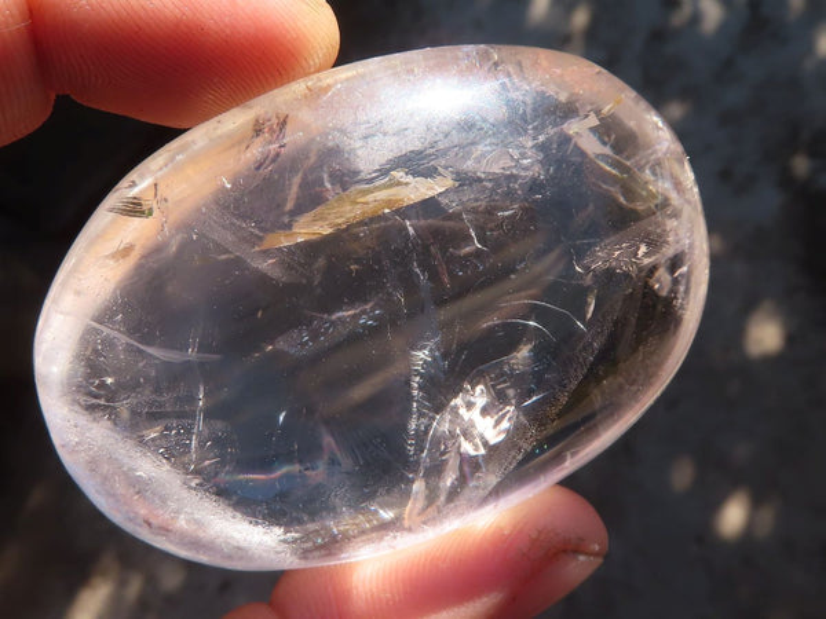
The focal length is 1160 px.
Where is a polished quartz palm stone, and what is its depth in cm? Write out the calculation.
Location: (372, 306)
Endpoints: (53, 432), (691, 179)
Size in pixels = √((691 − 53)² + (432 − 179)²) = 686 px
True size ≈ 6.4 cm
Distance = focal length × true size / size in pixels = 1160 × 6.4 / 686 = 10.8 cm
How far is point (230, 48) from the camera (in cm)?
12.9
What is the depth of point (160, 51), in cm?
12.9
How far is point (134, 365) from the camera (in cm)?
10.6
